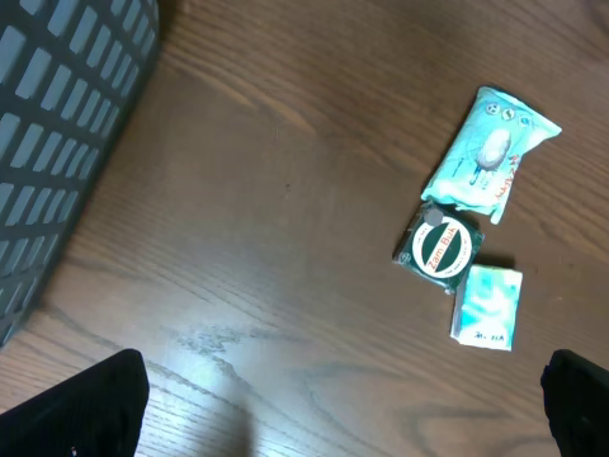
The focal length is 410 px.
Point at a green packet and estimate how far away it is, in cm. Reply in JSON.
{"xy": [438, 246], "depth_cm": 37.8}
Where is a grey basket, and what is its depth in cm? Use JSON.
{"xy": [43, 64], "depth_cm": 21.3}
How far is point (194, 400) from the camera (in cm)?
37.6
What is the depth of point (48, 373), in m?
0.36
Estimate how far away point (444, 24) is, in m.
0.41
